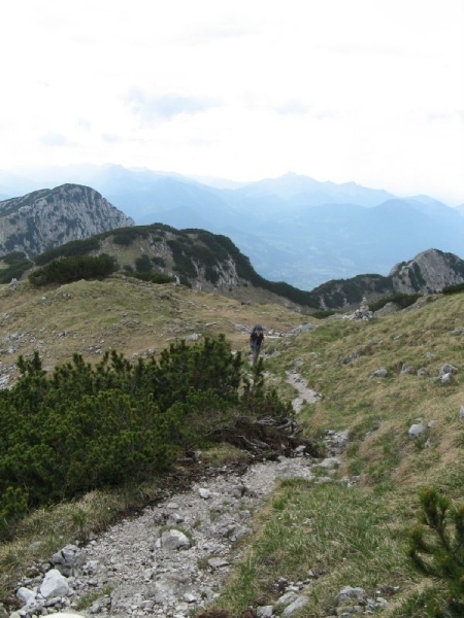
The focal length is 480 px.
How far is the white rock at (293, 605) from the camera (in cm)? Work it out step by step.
Endpoints: (281, 616), (308, 597)
Actual size ~ 41.6 cm
Size in pixels = sqrt((308 - 281)**2 + (616 - 597)**2) = 33 px
Distance = focal length * actual size / size in pixels = 480 * 41.6 / 33 = 605.1 cm
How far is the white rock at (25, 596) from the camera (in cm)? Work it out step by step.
Endpoints: (16, 595), (36, 595)
Actual size ~ 29.9 cm
Size in pixels = 36 - 16 = 20 px
Distance = focal length * actual size / size in pixels = 480 * 29.9 / 20 = 717.6 cm
